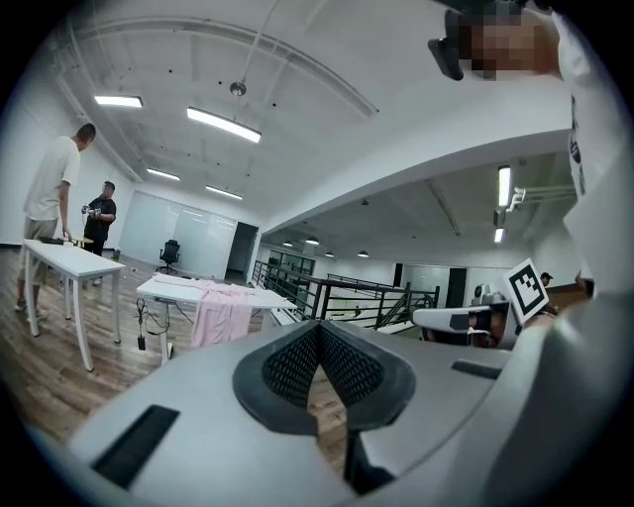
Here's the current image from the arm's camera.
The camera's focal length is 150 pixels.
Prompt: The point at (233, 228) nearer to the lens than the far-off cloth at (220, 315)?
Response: no

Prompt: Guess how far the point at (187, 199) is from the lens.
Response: 403 cm or so.

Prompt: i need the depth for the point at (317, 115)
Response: I'd say 198 cm.

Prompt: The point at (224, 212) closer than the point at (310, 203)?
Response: no

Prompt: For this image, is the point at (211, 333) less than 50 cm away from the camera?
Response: no

